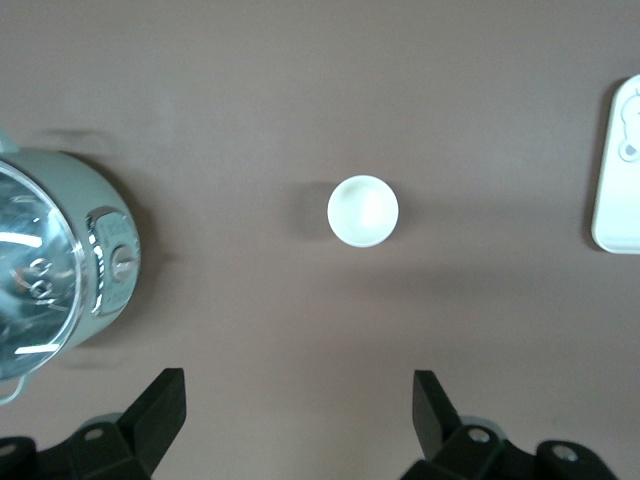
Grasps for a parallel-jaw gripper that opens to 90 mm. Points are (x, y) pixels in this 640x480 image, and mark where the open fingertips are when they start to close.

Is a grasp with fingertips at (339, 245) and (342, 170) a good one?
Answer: Yes

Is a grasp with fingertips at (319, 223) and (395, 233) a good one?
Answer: Yes

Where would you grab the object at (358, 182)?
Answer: [[337, 242], [399, 199]]

